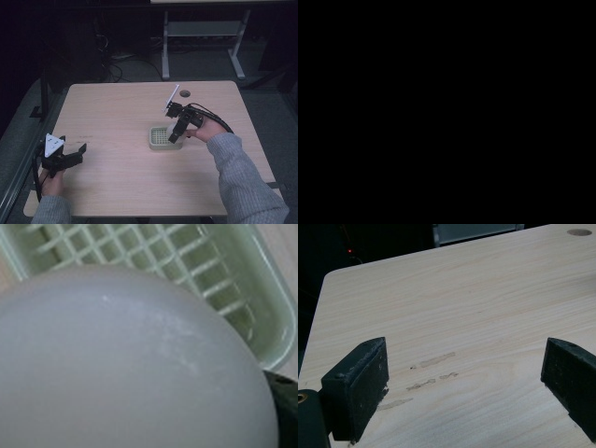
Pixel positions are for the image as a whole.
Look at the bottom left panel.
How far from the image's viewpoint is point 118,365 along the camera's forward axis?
0.072 m

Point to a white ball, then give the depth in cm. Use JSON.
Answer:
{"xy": [96, 435], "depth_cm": 7.2}

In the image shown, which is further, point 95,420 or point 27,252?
point 27,252

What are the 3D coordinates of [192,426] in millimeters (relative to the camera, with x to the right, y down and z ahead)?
(7, 15, 75)

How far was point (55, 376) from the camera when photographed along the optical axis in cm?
7.0

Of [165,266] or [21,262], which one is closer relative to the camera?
[21,262]

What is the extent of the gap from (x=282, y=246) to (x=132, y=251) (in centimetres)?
6.4

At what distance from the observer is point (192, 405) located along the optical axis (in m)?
0.075

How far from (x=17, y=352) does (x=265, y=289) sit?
0.131 metres

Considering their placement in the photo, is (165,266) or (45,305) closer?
(45,305)

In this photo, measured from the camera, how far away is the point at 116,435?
0.072 m

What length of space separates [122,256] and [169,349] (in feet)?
0.389

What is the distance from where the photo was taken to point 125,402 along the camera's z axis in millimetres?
72

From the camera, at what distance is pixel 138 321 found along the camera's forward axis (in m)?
0.074

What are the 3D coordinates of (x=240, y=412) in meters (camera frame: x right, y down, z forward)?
(0.015, 0.013, 0.079)

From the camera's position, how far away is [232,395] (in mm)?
79

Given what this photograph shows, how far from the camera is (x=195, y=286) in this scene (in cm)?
19.1

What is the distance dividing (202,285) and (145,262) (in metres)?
0.026
